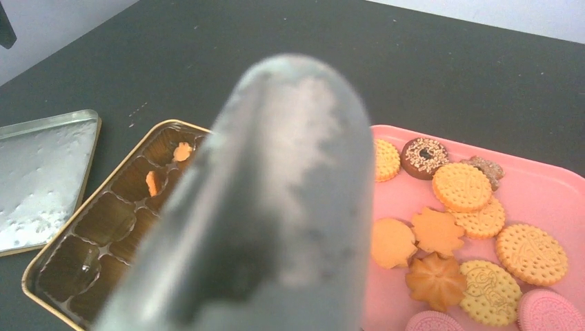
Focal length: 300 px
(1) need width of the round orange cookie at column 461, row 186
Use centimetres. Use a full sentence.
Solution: The width across the round orange cookie at column 461, row 186 works out to 4.7 centimetres.
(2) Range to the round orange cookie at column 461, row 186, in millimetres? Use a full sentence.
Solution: The round orange cookie at column 461, row 186 has a depth from the camera of 257 millimetres.
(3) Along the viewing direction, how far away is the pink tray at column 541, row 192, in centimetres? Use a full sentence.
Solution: The pink tray at column 541, row 192 is at a depth of 26.9 centimetres.
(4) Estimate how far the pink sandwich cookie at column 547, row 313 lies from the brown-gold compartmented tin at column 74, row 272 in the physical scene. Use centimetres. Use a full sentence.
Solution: The segment joining the brown-gold compartmented tin at column 74, row 272 and the pink sandwich cookie at column 547, row 313 has a length of 36.1 centimetres.
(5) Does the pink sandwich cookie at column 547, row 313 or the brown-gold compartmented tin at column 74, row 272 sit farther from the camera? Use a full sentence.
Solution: Of the pink sandwich cookie at column 547, row 313 and the brown-gold compartmented tin at column 74, row 272, the more distant from the viewpoint is the brown-gold compartmented tin.
